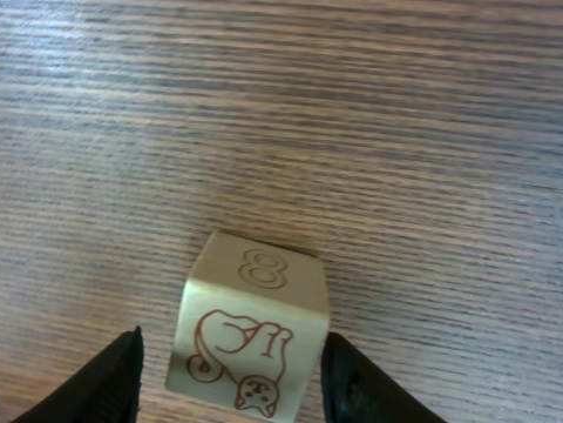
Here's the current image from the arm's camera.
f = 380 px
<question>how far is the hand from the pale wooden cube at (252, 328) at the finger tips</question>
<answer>2.1 cm</answer>
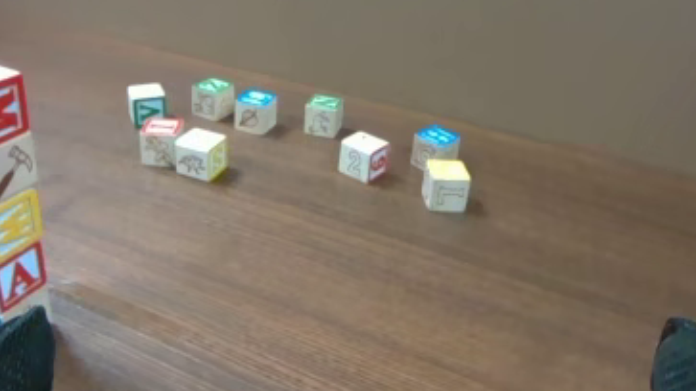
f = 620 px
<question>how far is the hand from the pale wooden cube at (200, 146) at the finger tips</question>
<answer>41.3 cm</answer>
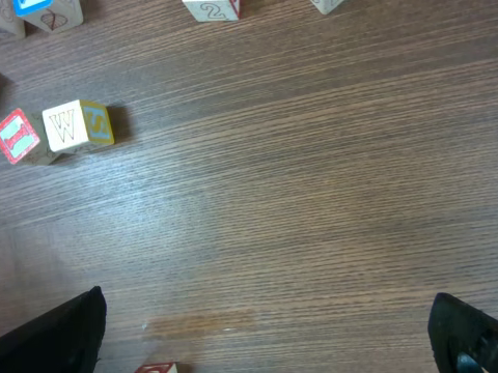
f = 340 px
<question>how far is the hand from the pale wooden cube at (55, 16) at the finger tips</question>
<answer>26.1 cm</answer>
